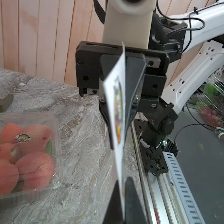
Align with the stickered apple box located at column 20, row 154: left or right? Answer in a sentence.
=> Relative to the end effector, the stickered apple box located at column 20, row 154 falls on the left.
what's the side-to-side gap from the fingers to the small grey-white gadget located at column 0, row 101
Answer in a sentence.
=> The lateral move that lines the hand up with the small grey-white gadget located at column 0, row 101 is 321 mm to the left.
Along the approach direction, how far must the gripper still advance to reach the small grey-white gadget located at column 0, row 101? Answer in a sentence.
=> In the pointing direction, the distance still to close between the jaws and the small grey-white gadget located at column 0, row 101 is 291 mm.
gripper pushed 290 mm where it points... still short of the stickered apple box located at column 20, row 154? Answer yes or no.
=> No
